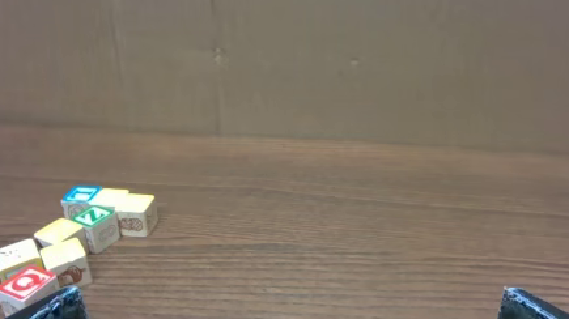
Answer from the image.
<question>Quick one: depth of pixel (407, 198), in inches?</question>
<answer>Around 19.3 in</answer>
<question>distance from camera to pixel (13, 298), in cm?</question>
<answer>Around 31.1 cm</answer>
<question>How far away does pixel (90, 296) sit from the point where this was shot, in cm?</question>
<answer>Around 35.0 cm</answer>
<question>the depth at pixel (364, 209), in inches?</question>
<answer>Around 18.4 in</answer>
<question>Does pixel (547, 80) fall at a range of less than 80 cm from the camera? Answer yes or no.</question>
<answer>Yes</answer>
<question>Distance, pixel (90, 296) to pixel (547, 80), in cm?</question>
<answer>Around 59.8 cm</answer>
